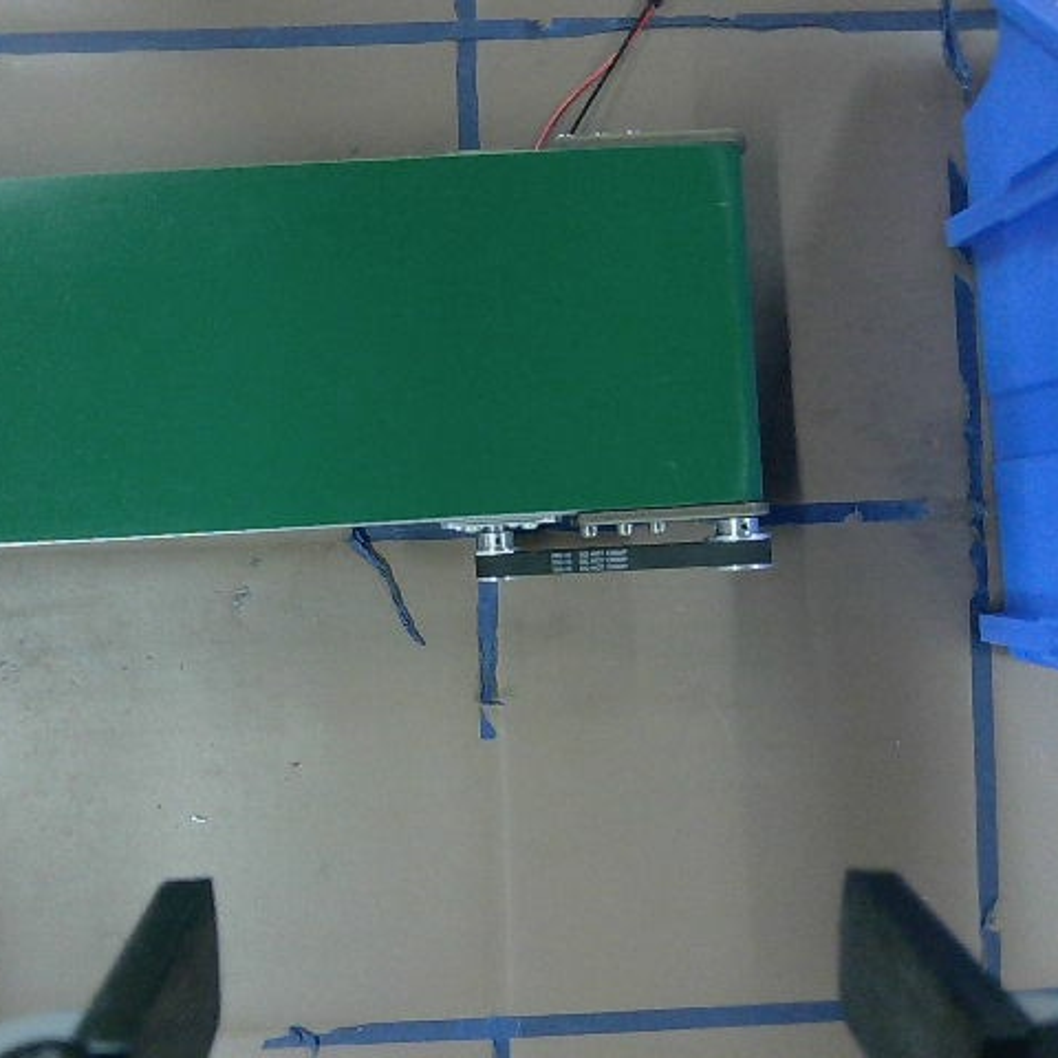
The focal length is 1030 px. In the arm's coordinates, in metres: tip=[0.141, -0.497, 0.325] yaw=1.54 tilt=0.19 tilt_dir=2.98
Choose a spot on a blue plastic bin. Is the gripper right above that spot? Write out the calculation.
Blue plastic bin: at (1052, 225)
Where the gripper would land: (460, 702)
Error right in the image ≈ 0.248 m
Error up in the image ≈ 0.197 m
Image right, in the arm's axes = (cos(yaw), sin(yaw)) = (cos(1.54), sin(1.54)) = (0.031, 1.000)
Image up, in the arm's axes = (-sin(yaw), cos(yaw)) = (-1.000, 0.031)
Move = error right × image right + error up × image up = 0.248 × (0.031, 1.000) + 0.197 × (-1.000, 0.031) = (-0.189, 0.254) m
Goal = tip + move = (0.141, -0.497) + (-0.189, 0.254) = (-0.048, -0.243) m
Distance to move = √((-0.189)² + 0.254²) = 0.317 m
Lined up (within 0.02 m)? 0.317 ≥ 0.02, so no
